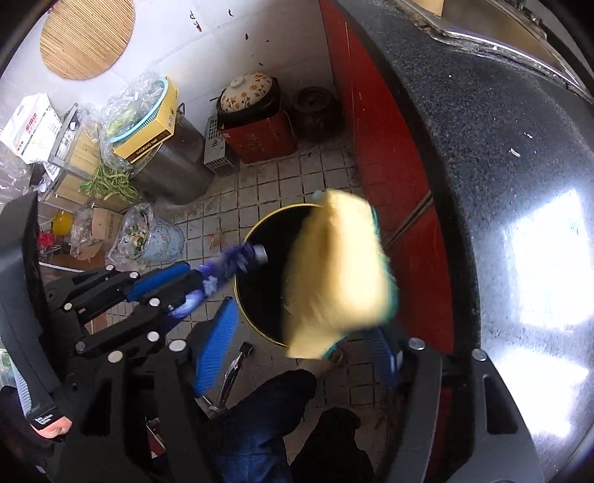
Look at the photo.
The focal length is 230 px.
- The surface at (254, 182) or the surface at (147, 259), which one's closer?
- the surface at (147, 259)
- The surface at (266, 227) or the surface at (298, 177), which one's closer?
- the surface at (266, 227)
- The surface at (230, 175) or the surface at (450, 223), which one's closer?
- the surface at (450, 223)
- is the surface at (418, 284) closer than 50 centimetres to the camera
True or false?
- true
